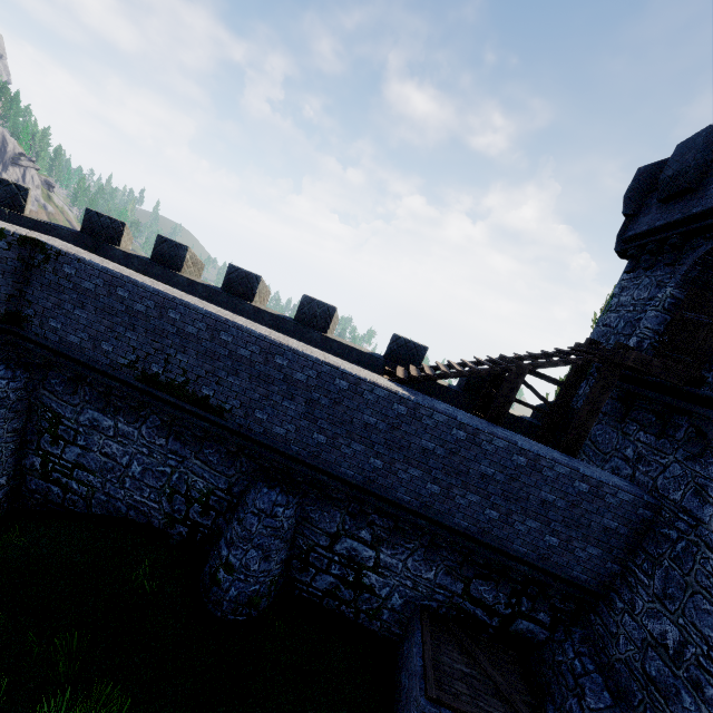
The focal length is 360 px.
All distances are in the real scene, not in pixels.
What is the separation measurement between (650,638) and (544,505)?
9.47ft

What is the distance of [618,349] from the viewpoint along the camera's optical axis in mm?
8727

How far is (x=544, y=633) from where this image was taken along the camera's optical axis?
930 cm

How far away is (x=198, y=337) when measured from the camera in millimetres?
8992

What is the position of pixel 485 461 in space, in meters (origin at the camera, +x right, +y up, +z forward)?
(3.05, -2.50, 8.46)

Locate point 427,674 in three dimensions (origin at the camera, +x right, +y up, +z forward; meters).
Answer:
(1.53, -6.90, 7.73)

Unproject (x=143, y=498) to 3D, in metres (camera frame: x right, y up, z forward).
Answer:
(-6.17, -4.11, 10.31)

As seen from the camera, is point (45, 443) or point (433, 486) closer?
point (433, 486)

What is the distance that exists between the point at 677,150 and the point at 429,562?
1475cm

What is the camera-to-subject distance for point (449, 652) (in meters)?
8.60

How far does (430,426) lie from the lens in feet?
28.0

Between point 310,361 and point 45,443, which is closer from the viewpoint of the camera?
point 310,361

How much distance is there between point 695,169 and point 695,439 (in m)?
8.18

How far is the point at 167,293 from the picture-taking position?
899cm

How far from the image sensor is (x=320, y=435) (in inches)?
350

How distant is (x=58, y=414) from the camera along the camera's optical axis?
33.9ft

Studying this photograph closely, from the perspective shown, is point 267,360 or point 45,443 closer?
point 267,360

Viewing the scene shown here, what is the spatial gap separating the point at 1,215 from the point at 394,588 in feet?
55.2

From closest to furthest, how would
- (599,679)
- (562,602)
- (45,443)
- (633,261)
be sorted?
(599,679) → (562,602) → (45,443) → (633,261)

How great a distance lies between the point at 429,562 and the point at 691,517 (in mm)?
5797

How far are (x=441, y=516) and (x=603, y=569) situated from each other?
391 cm

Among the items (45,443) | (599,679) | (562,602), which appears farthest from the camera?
(45,443)

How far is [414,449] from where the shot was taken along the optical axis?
340 inches
